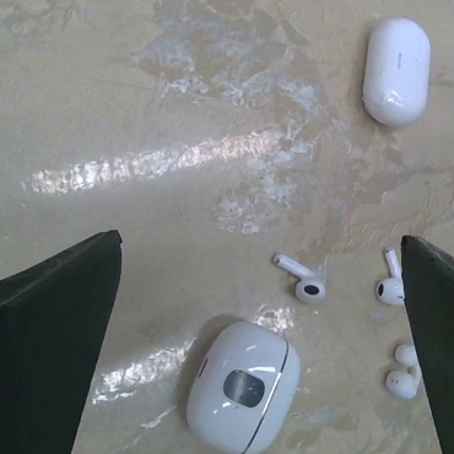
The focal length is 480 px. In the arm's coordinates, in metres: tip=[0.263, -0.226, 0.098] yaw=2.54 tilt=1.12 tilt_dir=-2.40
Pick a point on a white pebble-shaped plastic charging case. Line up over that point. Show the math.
White pebble-shaped plastic charging case: at (395, 90)
Spot straight below the gripper: (186, 256)
Offset right in the picture ≈ 0.107 m
Offset up in the picture ≈ 0.093 m
Picture right, in the arm's axes = (cos(yaw), sin(yaw)) = (cos(2.54), sin(2.54)) = (-0.824, 0.566)
Picture up, in the arm's axes = (-sin(yaw), cos(yaw)) = (-0.566, -0.824)
Move = offset right × picture right + offset up × picture up = 0.107 × (-0.824, 0.566) + 0.093 × (-0.566, -0.824) = (-0.141, -0.016) m
New position = tip + move = (0.263, -0.226) + (-0.141, -0.016) = (0.122, -0.242) m
Distance to move = √((-0.141)² + (-0.016)²) = 0.142 m
Already lined up (within 0.02 m)? 0.142 ≥ 0.02, so no
